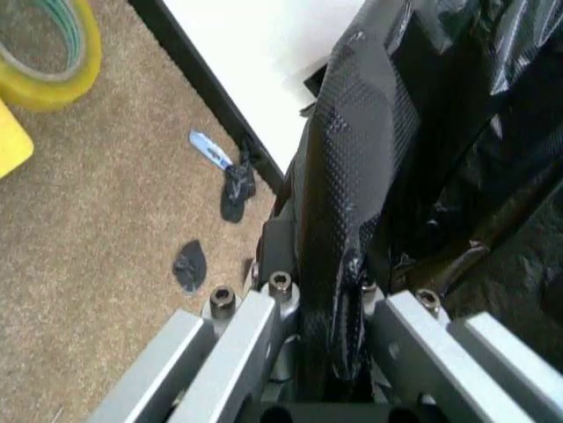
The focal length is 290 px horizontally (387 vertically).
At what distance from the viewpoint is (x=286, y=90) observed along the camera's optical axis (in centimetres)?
43.9

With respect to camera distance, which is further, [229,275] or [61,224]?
[229,275]

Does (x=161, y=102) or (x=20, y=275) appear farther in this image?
(x=161, y=102)

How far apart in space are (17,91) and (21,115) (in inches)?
1.23

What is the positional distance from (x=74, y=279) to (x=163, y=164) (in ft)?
0.552

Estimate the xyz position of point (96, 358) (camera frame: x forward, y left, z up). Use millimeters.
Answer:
(370, 237, -143)

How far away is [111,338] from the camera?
0.384m

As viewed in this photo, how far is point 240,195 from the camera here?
54.3 centimetres

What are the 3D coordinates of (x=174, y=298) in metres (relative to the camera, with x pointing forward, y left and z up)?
(0.453, 0.165, -0.103)

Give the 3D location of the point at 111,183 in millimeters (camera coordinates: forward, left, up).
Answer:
(391, 229, 28)

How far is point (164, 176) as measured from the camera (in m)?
0.449

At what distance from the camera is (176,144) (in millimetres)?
465

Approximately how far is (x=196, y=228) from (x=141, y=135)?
140 mm

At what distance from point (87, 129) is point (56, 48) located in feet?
0.241

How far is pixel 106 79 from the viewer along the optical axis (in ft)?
1.266

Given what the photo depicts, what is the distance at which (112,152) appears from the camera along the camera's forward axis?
39.1 cm

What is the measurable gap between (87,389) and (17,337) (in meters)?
0.093

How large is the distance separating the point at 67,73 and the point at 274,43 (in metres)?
0.248

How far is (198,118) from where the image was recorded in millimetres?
494

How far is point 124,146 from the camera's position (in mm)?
405

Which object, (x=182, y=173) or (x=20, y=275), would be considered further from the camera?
(x=182, y=173)
